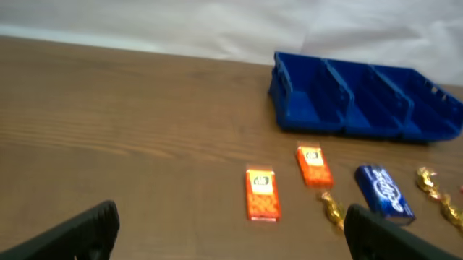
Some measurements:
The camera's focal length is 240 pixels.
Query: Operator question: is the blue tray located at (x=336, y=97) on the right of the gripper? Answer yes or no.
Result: Yes
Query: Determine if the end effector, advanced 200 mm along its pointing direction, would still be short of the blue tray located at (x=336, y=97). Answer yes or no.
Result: Yes
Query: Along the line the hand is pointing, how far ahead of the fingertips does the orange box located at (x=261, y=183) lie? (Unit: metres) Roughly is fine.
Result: 0.16 m from the fingertips.
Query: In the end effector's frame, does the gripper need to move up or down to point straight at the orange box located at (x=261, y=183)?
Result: Go down.
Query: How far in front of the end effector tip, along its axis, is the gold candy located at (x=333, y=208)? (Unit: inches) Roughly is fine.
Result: 6 in.
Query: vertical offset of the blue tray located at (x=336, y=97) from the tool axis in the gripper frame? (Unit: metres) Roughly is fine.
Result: In the gripper frame, the vertical correction needed to align with the blue tray located at (x=336, y=97) is 0.05 m down.
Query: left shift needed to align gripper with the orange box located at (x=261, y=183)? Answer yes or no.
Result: No
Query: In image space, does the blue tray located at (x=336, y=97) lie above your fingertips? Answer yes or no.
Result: Yes.
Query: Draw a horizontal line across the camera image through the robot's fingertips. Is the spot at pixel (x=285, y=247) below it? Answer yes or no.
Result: Yes.
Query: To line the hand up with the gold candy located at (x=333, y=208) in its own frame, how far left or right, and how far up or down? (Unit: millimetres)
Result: Move the gripper 121 mm to the right and 137 mm down.
